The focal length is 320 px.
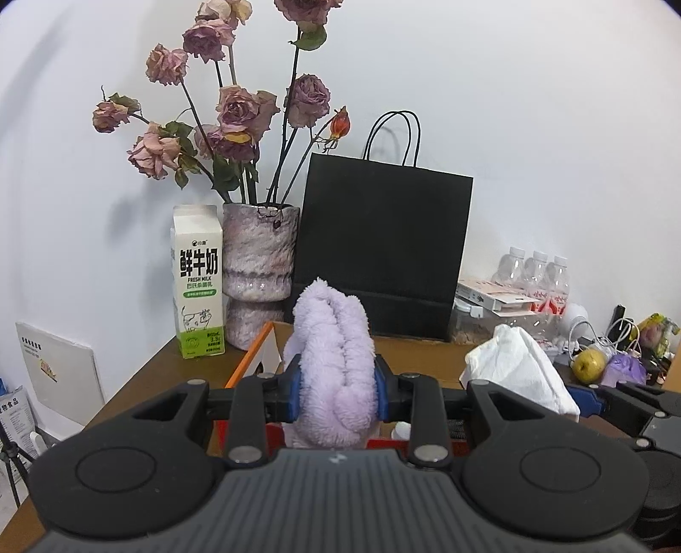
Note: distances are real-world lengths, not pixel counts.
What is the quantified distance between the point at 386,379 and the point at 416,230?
0.38 m

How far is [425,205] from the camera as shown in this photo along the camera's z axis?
450 mm

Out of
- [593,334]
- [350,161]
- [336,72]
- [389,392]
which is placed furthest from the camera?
[593,334]

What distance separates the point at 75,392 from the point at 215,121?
2.855ft

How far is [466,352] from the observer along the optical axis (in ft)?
1.52

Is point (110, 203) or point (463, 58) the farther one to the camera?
point (110, 203)

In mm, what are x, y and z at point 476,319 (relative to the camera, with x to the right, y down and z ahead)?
(230, 59, 495)

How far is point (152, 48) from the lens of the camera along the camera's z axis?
464 millimetres

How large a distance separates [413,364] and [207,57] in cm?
51.9

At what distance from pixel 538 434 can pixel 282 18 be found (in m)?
0.71

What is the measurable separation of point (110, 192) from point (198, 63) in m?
0.34

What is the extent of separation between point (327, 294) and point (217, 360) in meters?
0.36

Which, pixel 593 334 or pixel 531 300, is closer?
pixel 531 300

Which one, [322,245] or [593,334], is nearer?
[322,245]

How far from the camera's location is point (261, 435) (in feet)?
0.22

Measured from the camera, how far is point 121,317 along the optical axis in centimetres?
62.3

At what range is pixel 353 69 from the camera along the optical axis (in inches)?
19.42

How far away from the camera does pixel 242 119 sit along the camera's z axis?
0.33 metres

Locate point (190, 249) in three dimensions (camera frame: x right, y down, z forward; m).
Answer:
(-0.210, -0.049, 0.414)

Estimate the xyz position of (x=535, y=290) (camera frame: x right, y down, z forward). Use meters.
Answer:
(0.395, 0.014, 0.552)

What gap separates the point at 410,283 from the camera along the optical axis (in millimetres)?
478

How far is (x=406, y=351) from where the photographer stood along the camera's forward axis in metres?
0.47

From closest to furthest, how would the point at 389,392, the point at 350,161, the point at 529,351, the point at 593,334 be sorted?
1. the point at 389,392
2. the point at 529,351
3. the point at 350,161
4. the point at 593,334
